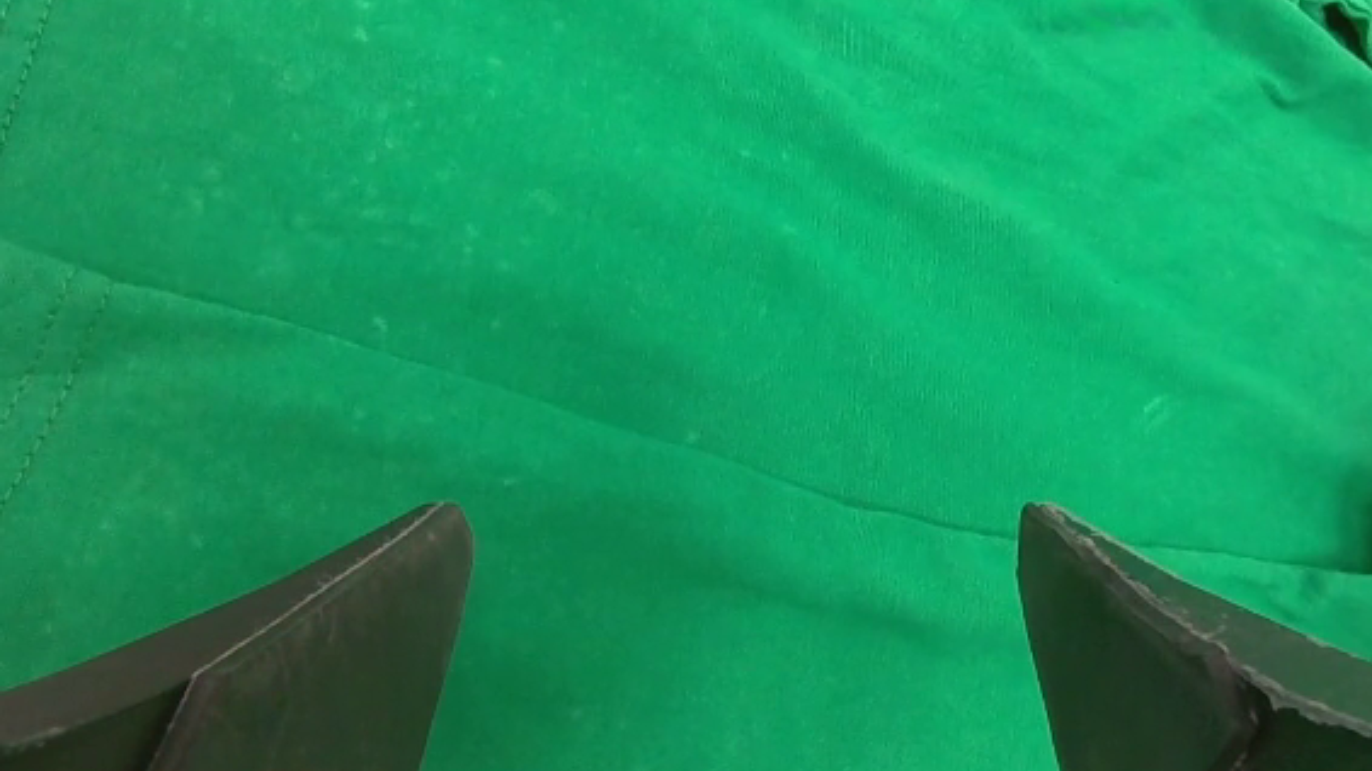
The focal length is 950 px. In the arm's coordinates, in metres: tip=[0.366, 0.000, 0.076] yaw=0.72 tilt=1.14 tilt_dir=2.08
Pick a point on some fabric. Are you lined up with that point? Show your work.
Fabric: at (752, 185)
Where the gripper would land, going straight down: (622, 548)
Offset right in the picture: about 0.028 m
Offset up in the picture: about 0.090 m
Picture right, in the arm's axes = (cos(yaw), sin(yaw)) = (cos(0.72), sin(0.72)) = (0.752, 0.659)
Picture up, in the arm's axes = (-sin(yaw), cos(yaw)) = (-0.659, 0.752)
Move = offset right * picture right + offset up * picture up = 0.028 * (0.752, 0.659) + 0.090 * (-0.659, 0.752) = (-0.038, 0.086) m
Target = tip + move = (0.366, 0.000) + (-0.038, 0.086) = (0.328, 0.086) m
Distance to move = sqrt((-0.038)^2 + 0.086^2) = 0.094 m
Lined up (within 0.02 m)? 0.094 >= 0.02, so no
